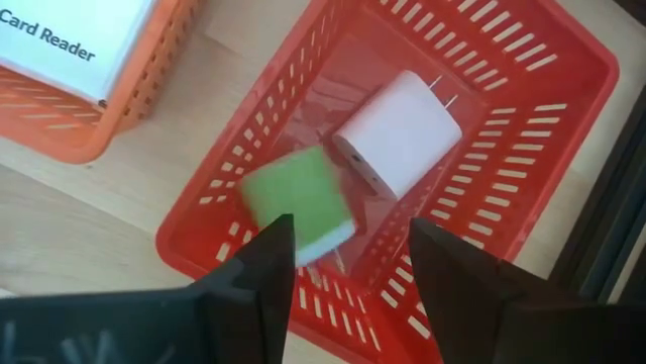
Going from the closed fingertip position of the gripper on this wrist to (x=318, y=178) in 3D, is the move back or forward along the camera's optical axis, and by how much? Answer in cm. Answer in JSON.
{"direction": "forward", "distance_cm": 2.3}

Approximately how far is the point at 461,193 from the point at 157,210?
0.146 m

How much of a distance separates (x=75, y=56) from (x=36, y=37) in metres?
0.012

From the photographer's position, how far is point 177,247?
102 mm

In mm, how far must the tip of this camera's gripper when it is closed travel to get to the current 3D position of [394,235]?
72

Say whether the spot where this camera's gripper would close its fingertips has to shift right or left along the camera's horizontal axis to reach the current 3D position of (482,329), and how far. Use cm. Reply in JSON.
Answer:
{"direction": "right", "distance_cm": 2.0}

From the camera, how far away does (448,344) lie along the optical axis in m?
0.075

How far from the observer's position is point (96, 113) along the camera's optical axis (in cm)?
11.5

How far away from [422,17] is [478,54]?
0.108 ft

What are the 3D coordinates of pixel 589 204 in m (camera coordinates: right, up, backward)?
(0.164, -0.016, -0.200)

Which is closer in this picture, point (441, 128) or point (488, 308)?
point (488, 308)

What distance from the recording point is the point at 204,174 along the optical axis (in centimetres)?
10.3

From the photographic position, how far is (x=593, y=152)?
20.3 centimetres

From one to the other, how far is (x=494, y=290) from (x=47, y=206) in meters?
0.173

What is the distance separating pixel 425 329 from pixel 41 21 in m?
0.180

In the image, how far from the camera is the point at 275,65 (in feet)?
0.345

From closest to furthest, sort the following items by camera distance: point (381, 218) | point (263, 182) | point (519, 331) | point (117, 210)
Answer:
point (519, 331) < point (263, 182) < point (117, 210) < point (381, 218)

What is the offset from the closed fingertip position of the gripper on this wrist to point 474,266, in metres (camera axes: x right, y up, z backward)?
(0.022, 0.000, 0.038)

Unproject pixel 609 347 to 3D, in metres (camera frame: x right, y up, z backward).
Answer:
(0.034, -0.020, -0.038)

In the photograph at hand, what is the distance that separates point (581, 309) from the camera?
42mm

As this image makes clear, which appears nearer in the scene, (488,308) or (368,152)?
(488,308)

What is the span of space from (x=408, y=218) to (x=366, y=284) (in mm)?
41

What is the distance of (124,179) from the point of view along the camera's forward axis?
0.486ft

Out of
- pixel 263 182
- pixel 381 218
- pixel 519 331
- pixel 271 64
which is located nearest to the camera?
pixel 519 331

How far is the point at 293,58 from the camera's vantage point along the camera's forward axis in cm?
11.2

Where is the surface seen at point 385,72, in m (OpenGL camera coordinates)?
(0.032, 0.056, -0.170)
